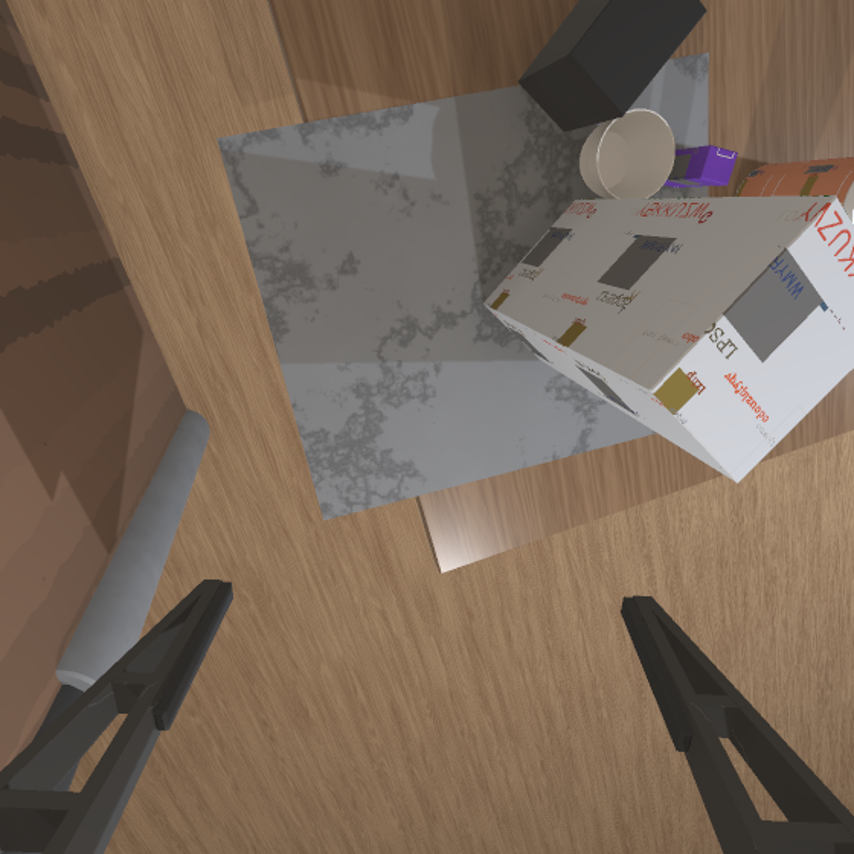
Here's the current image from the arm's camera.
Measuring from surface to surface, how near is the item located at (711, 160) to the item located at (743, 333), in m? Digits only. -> 0.054
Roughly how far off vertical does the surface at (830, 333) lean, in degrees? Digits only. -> 90
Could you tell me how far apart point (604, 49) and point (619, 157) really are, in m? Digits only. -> 0.124
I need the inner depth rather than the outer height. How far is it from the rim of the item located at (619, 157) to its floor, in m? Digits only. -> 0.047
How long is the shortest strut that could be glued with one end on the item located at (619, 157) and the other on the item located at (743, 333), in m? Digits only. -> 0.005
